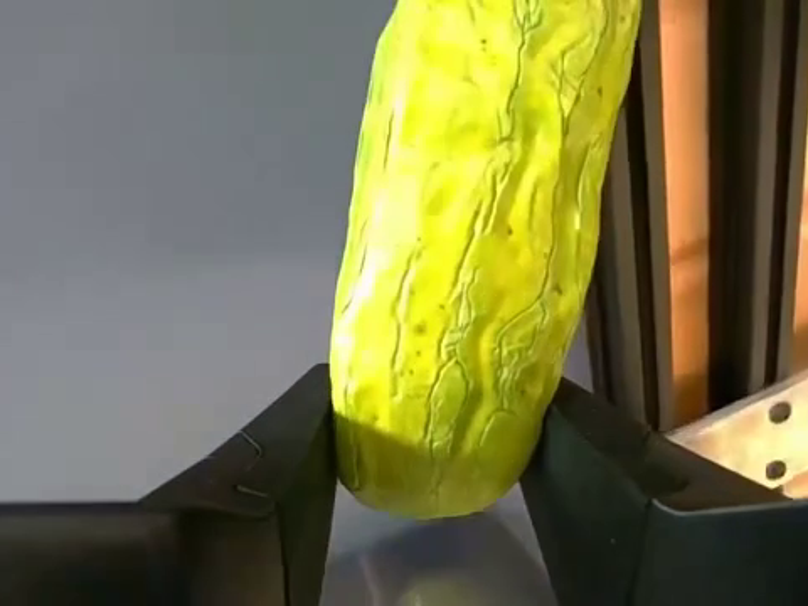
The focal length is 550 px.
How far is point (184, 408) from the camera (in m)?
0.174
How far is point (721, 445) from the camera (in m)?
0.215
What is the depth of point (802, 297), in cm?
21.5
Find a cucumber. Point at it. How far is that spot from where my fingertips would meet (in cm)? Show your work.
Where the fingertips would meet: pixel (440, 398), depth ≈ 10.9 cm
Cucumber: pixel (482, 236), depth ≈ 7.2 cm
Ahead = object depth - fingertip depth = 7.2 - 10.9 = -3.7 cm
Right of the fingertips ≈ 0.2 cm
Down from the fingertips ≈ -2.7 cm
Straight-line distance = sqrt(ahead^2 + right^2 + down^2) = sqrt((-3.7)^2 + 0.2^2 + (-2.7)^2) = 4.6 cm
